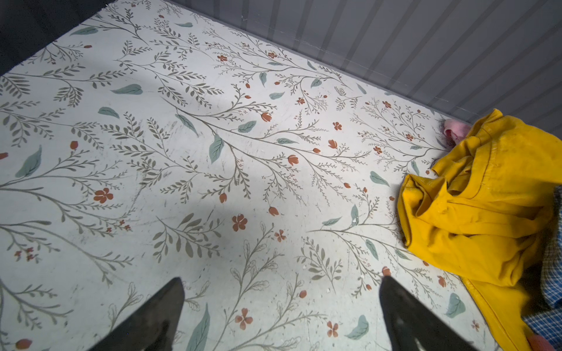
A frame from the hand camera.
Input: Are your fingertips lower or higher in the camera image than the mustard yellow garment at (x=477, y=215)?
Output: lower
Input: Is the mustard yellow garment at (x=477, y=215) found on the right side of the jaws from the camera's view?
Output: yes
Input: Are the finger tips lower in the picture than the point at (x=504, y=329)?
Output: no
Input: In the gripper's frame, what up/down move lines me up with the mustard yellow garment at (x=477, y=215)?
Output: 0.082 m down
